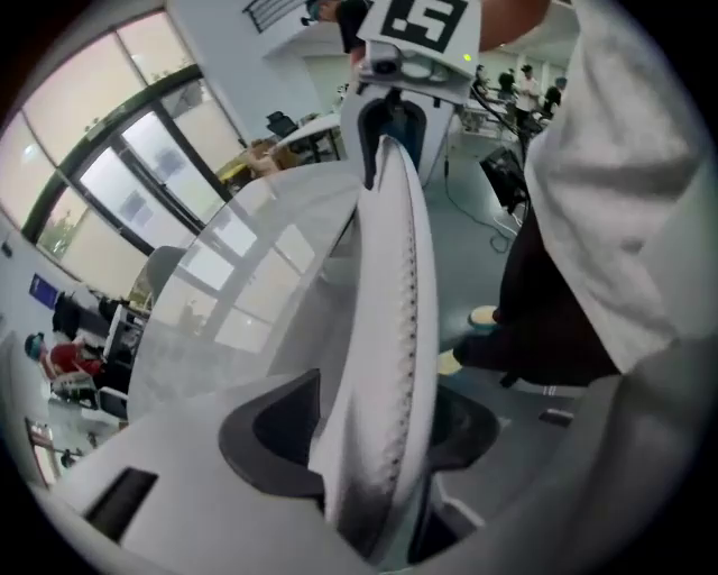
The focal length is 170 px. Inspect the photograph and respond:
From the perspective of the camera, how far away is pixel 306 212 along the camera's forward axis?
0.35 meters

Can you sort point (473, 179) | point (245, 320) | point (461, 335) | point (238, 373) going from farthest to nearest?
point (473, 179)
point (461, 335)
point (245, 320)
point (238, 373)

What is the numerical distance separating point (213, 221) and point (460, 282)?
1.30 m

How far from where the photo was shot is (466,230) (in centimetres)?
108.3

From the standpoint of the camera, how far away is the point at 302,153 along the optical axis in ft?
8.09

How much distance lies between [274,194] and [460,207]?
137.8 cm

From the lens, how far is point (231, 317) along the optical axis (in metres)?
0.26

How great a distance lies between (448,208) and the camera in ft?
4.03

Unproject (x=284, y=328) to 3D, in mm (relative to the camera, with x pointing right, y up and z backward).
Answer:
(-105, -57, -224)

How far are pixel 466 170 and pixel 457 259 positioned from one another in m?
1.28

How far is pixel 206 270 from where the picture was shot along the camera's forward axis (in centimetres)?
37.9

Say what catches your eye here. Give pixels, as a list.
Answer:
- perforated backrest (387, 338)

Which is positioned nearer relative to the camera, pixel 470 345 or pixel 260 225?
pixel 260 225

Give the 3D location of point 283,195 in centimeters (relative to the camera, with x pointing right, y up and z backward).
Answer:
(-22.1, 26.9, -43.8)

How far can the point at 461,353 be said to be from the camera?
65.6cm

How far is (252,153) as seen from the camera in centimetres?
217.3

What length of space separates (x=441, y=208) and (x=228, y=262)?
146.4cm

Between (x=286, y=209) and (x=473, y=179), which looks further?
(x=473, y=179)
